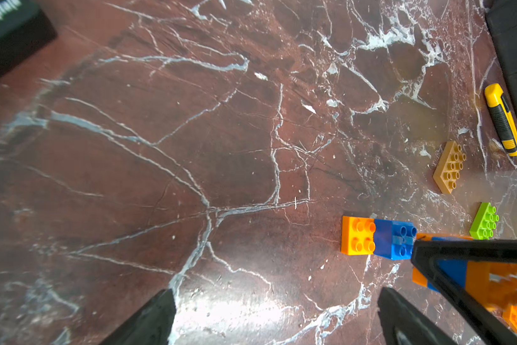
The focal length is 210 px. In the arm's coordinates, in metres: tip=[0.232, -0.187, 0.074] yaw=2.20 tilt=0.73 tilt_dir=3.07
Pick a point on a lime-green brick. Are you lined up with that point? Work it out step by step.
Lime-green brick: at (485, 219)
Where the gripper would land if lowered straight down: (231, 260)
Offset right in the picture ~ 0.387 m
Offset up in the picture ~ 0.005 m
Picture right, in the arm's axes = (cos(yaw), sin(yaw)) = (cos(2.20), sin(2.20)) = (-0.589, 0.808)
Picture up, in the arm's axes = (-sin(yaw), cos(yaw)) = (-0.808, -0.589)
Move = offset right * picture right + offset up * picture up = 0.387 * (-0.589, 0.808) + 0.005 * (-0.808, -0.589) = (-0.232, 0.310) m
New position = tip + move = (0.232, -0.187) + (-0.232, 0.310) = (0.000, 0.123) m
Distance to move = sqrt((-0.232)**2 + 0.310**2) = 0.387 m
Lined up (within 0.02 m)? 0.387 >= 0.02, so no
